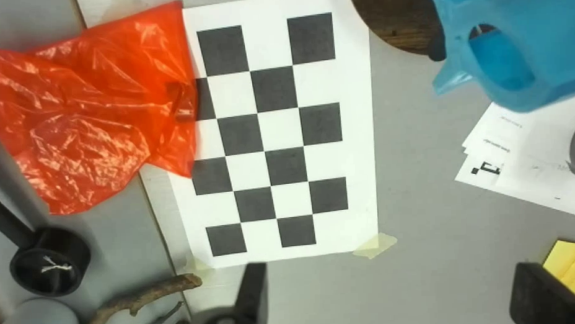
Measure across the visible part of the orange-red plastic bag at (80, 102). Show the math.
Real size ≈ 14.9 cm
Endpoints: (65, 41), (105, 199)
Size in pixels = √((105 - 65)² + (199 - 41)²) = 163 px
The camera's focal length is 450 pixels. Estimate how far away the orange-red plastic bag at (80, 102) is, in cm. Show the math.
Depth = focal length × real size / size in pixels = 450 × 14.9 / 163 = 41.1 cm
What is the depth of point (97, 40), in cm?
38.1
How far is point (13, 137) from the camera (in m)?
0.41
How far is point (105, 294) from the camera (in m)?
0.54
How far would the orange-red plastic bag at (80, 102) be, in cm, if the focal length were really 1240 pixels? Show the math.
Depth = focal length × real size / size in pixels = 1240 × 14.9 / 163 = 113.3 cm
